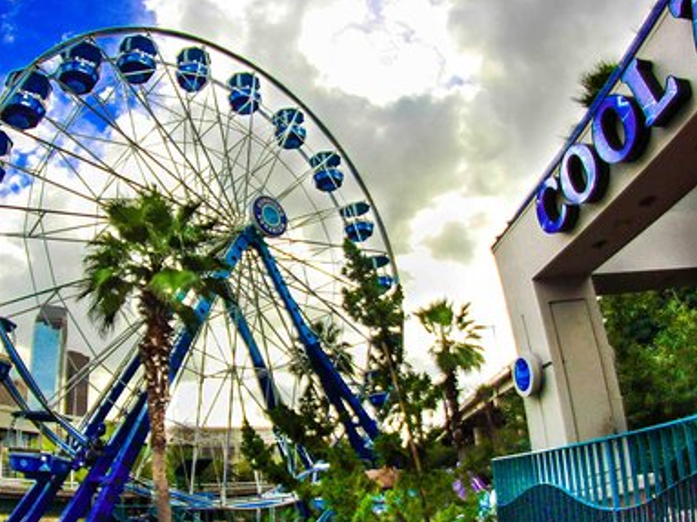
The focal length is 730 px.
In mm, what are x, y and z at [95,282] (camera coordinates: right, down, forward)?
(-6628, 571, 18481)

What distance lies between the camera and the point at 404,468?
1007cm

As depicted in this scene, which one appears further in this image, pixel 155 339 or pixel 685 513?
pixel 155 339

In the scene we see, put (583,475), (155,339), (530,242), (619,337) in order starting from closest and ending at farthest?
(583,475)
(530,242)
(155,339)
(619,337)

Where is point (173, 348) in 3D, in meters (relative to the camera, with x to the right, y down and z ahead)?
(-5.34, 2.66, 21.83)

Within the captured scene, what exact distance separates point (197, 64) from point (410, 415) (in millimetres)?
18729

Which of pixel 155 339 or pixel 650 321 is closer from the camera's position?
pixel 155 339

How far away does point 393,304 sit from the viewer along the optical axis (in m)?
11.6

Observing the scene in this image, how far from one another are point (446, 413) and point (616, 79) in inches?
304

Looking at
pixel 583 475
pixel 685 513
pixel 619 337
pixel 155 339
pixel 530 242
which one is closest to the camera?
pixel 685 513

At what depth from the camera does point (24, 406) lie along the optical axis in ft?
65.6

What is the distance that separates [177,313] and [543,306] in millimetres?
10944

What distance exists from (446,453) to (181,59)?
64.1ft

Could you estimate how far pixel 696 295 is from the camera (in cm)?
2314

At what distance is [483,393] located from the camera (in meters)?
39.9

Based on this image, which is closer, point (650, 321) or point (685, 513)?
point (685, 513)

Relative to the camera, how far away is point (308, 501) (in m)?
10.2

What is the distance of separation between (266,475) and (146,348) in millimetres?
9991

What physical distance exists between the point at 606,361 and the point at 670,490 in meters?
3.55

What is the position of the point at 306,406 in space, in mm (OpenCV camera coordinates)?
(-675, 2226, 11280)

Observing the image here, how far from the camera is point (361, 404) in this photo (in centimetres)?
2770

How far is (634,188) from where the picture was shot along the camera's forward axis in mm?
8786

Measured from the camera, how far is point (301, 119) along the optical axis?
2949 cm
